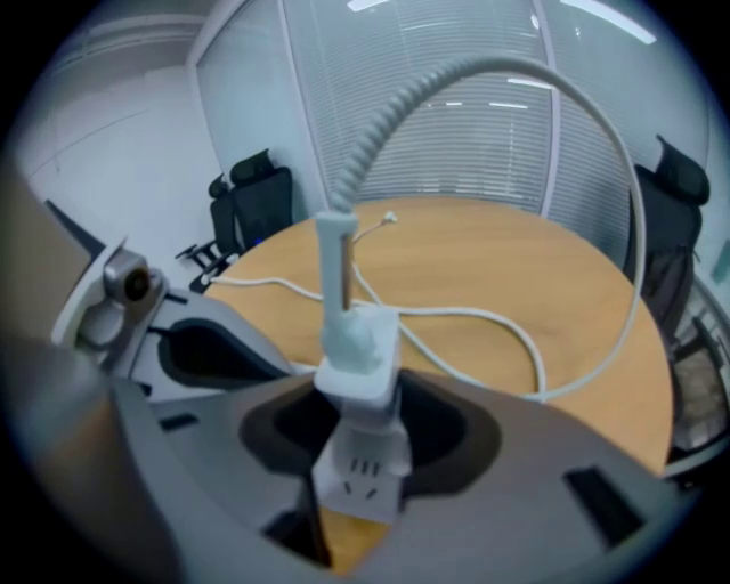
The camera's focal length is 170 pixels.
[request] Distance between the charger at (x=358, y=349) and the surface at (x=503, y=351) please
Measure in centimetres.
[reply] They're about 14.7 centimetres apart.
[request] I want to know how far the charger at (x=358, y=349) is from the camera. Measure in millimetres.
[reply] That's 71 millimetres.
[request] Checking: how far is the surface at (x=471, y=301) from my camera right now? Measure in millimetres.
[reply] Approximately 186 millimetres.
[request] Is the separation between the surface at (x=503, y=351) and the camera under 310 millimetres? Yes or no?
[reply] yes
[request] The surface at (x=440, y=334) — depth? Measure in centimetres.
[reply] 16.0 centimetres from the camera.
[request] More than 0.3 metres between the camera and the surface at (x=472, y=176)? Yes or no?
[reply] yes
